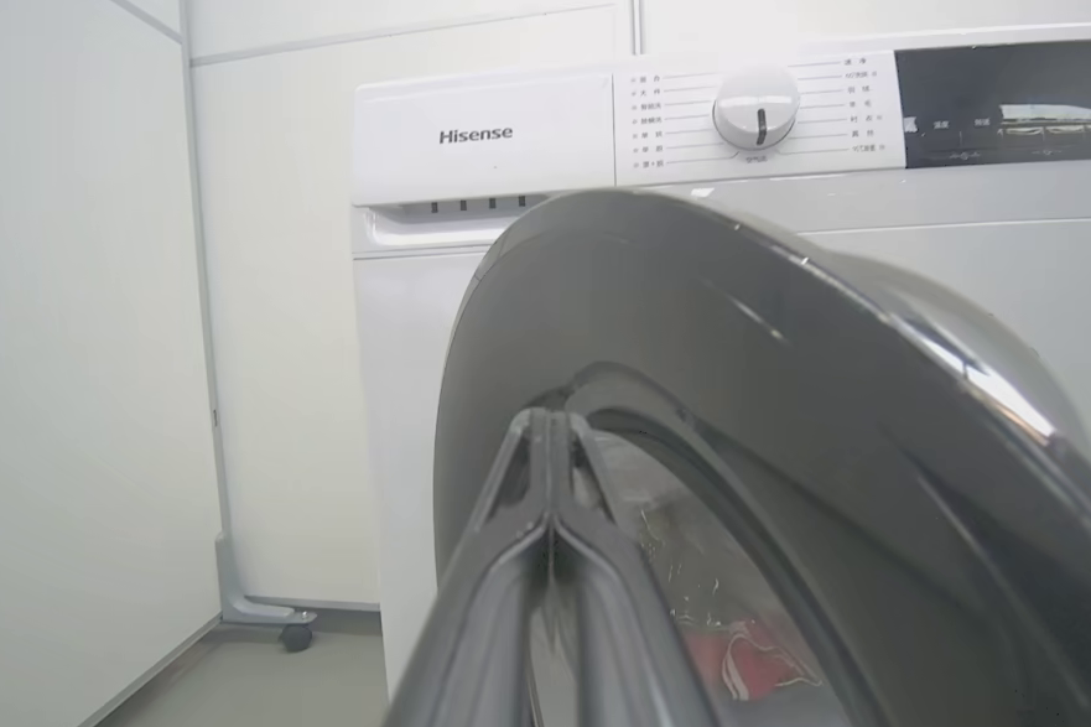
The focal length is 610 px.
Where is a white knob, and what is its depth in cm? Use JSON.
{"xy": [760, 99], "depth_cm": 37.7}
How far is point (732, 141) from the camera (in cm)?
38.5
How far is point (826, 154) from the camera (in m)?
0.37
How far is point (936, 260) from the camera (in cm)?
36.7
